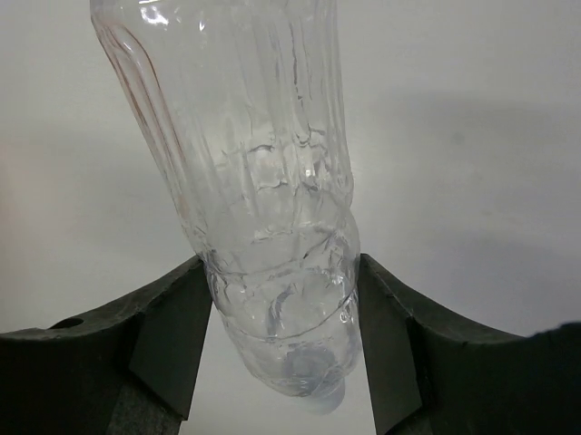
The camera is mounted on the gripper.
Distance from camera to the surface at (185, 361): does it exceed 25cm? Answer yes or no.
No.
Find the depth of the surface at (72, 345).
~5.7cm.
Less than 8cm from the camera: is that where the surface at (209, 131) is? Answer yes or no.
No.
